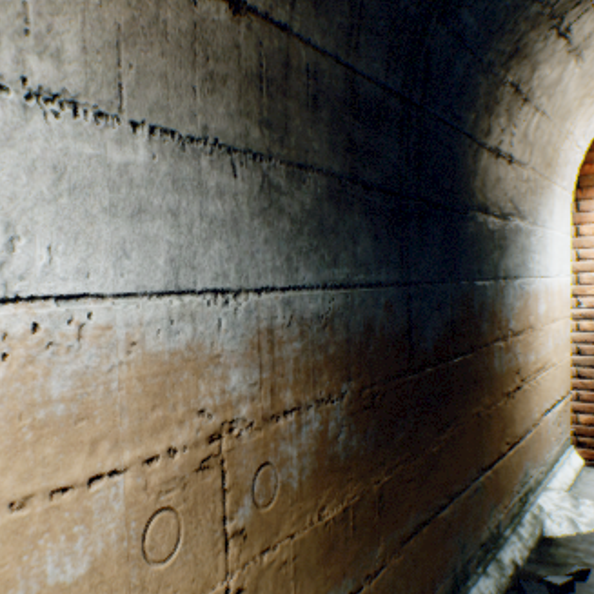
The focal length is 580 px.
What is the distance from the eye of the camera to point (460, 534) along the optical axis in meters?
2.80

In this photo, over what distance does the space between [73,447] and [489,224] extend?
9.01 feet

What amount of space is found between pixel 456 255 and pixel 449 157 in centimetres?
43

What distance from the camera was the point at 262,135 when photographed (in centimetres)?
149

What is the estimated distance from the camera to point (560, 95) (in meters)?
3.99

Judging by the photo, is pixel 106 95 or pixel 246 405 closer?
pixel 106 95

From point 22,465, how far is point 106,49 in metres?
0.76

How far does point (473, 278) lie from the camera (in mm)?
3011

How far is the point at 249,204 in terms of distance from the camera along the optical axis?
56.6 inches

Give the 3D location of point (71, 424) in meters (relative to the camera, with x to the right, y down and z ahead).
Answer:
(-0.40, 0.22, 0.96)

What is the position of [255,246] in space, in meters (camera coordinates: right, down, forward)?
(-0.11, -0.12, 1.45)

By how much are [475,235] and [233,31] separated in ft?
6.43

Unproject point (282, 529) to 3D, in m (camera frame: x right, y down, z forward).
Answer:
(-0.04, 0.62, 1.53)

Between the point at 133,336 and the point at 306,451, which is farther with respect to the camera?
the point at 306,451

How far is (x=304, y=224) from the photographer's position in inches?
65.3

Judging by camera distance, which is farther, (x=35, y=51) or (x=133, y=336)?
(x=133, y=336)

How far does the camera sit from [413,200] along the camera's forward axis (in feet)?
7.74

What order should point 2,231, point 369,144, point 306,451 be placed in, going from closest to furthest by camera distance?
point 2,231 < point 306,451 < point 369,144

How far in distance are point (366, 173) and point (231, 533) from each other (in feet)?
4.02

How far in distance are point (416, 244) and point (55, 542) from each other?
180cm

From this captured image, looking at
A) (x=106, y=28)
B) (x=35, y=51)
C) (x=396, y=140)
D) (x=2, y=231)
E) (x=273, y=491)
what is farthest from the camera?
(x=396, y=140)

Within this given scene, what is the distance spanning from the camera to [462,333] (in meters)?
2.86

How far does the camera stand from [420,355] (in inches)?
94.5
